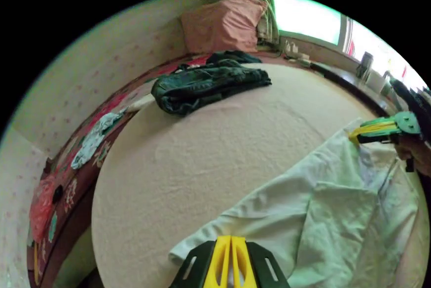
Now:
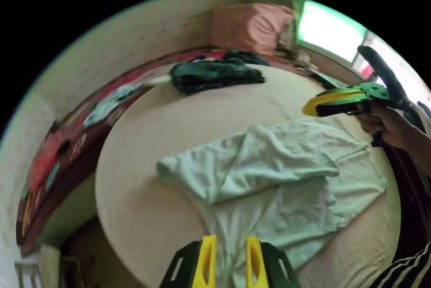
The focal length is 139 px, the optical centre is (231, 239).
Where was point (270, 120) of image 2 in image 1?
[301, 144]
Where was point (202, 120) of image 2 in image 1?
[209, 159]
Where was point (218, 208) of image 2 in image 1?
out of view
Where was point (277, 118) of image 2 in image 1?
[307, 139]
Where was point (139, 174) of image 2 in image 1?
[146, 259]
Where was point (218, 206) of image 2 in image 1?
out of view
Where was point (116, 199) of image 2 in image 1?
out of view
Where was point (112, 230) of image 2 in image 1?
out of view
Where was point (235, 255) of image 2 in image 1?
out of view
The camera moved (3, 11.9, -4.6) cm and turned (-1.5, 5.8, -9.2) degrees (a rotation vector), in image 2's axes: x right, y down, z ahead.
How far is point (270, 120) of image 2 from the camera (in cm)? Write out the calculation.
Same point in image 1: (301, 144)
Lens distortion: too large to triangulate
Depth ≈ 22.7 cm
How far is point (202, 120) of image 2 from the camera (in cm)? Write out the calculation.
Same point in image 1: (209, 159)
Lens distortion: too large to triangulate
Depth ≈ 22.1 cm
